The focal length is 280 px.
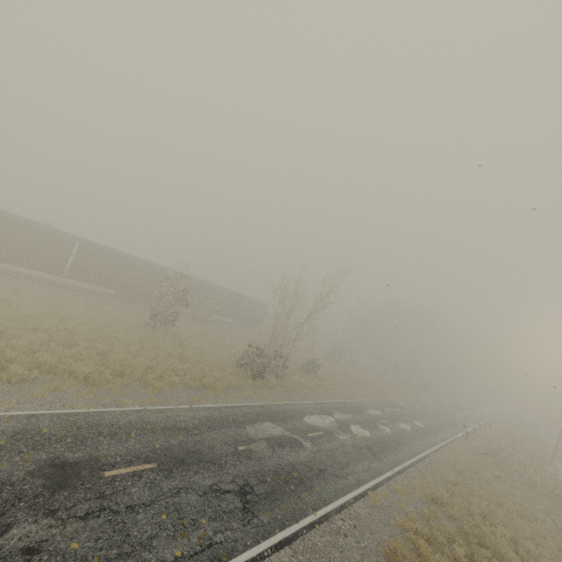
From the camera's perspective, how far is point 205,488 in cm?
881

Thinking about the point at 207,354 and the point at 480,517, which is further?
the point at 207,354

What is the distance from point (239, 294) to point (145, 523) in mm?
33872

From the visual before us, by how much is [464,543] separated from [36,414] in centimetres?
1713

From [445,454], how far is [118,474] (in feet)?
76.3

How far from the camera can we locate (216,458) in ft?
34.2

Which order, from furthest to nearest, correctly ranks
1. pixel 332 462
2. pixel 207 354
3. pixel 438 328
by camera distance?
1. pixel 438 328
2. pixel 207 354
3. pixel 332 462

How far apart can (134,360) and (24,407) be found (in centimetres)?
726

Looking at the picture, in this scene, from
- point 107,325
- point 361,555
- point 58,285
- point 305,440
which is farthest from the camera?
point 58,285

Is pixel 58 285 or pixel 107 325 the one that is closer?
pixel 107 325

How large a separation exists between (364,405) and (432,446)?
6072mm

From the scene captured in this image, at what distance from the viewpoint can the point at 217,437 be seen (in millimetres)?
11820

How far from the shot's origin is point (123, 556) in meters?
6.10

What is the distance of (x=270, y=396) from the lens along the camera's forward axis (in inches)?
786

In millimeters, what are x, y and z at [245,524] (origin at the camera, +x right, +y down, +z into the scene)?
(-1027, 7039, 8117)

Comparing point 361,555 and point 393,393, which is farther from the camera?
point 393,393

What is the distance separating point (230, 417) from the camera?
14117 millimetres

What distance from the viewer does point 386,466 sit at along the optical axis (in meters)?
15.3

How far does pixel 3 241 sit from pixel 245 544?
27.6 metres

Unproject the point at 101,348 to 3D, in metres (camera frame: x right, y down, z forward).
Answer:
(-10.70, 4.00, 16.75)

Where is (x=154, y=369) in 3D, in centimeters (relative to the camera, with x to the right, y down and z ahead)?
(-710, 498, 1584)

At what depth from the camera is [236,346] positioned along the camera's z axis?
1235 inches

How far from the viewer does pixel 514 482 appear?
2014 cm
